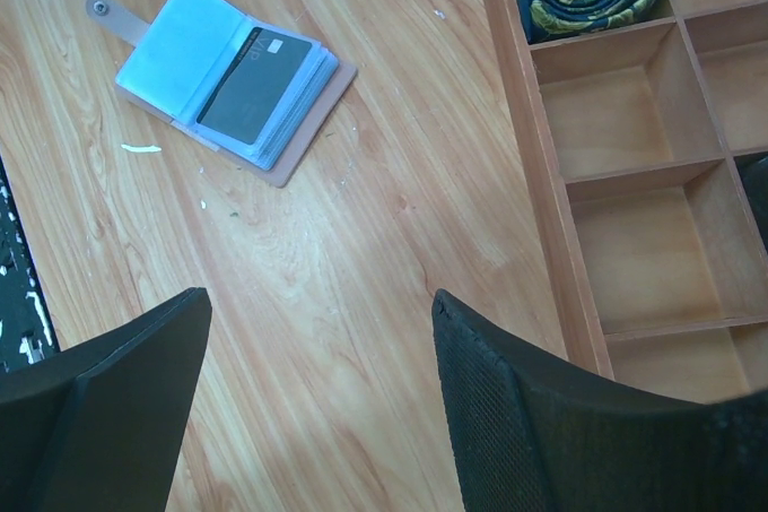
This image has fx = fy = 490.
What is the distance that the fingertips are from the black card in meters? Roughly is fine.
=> About 0.25 metres
